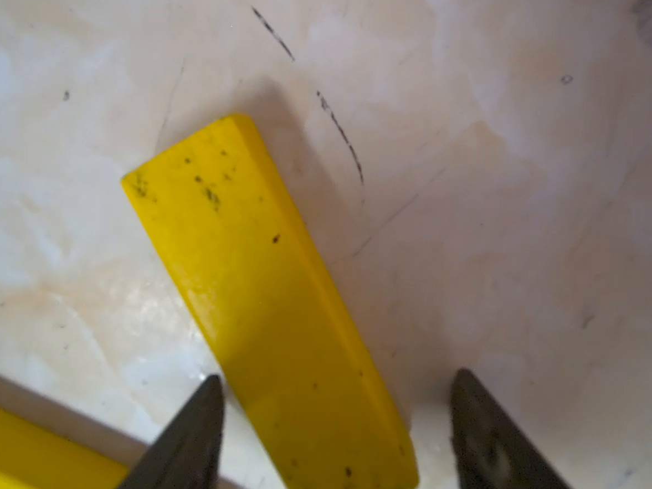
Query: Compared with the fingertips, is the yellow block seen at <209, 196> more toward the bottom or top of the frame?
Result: Top.
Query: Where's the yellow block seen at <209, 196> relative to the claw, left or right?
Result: Left!
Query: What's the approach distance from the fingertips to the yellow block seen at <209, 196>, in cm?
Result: 1.3 centimeters.
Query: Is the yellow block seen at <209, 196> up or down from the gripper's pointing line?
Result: Up.
